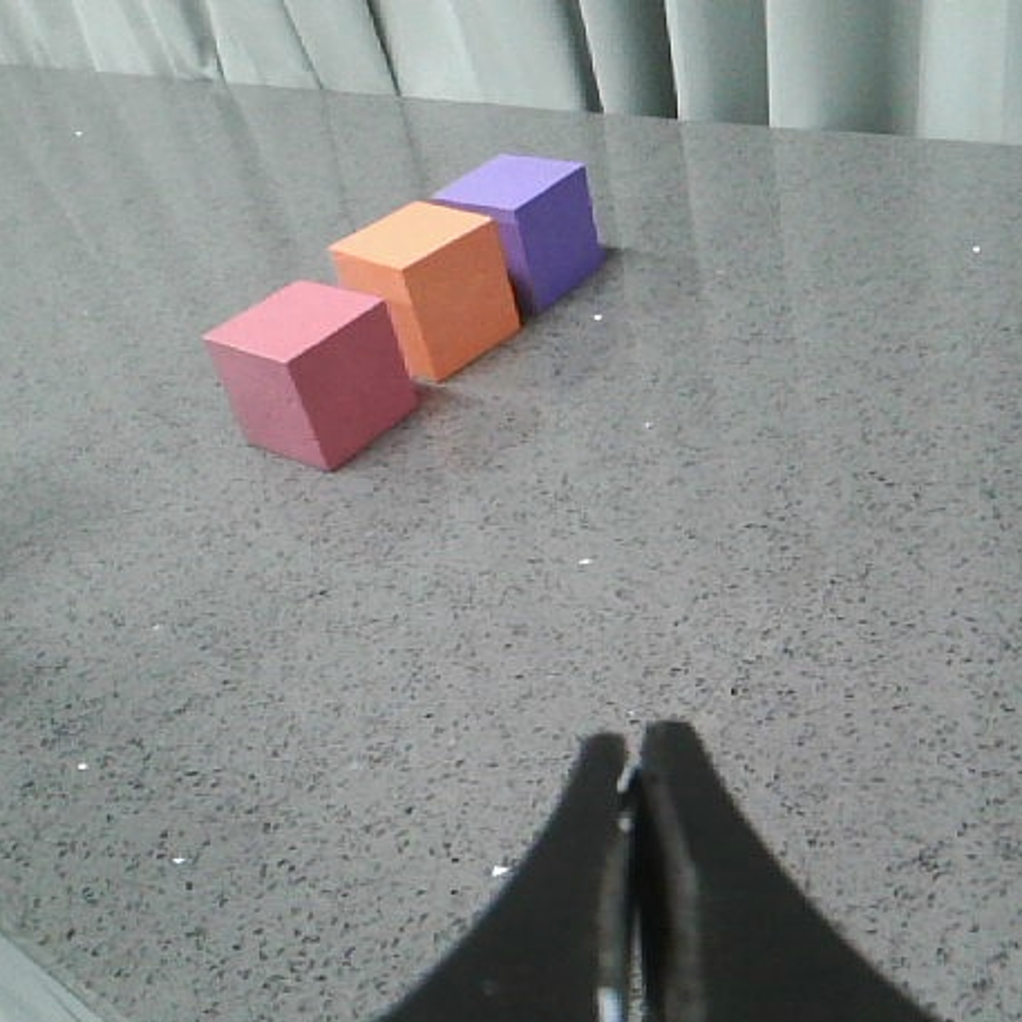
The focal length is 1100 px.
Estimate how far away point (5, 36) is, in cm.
125.0
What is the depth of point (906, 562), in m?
0.394
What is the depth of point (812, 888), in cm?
29.9
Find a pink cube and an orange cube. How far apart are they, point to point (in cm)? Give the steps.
Pink cube: at (316, 381), depth ≈ 48.0 cm
Orange cube: at (430, 258), depth ≈ 52.4 cm
Difference across the image ≈ 7.6 cm
Depth difference = 52.4 − 48.0 = 4.4 cm
Straight-line distance = √(difference across the image² + depth difference²) = √(7.6² + 4.4²) = 8.8 cm
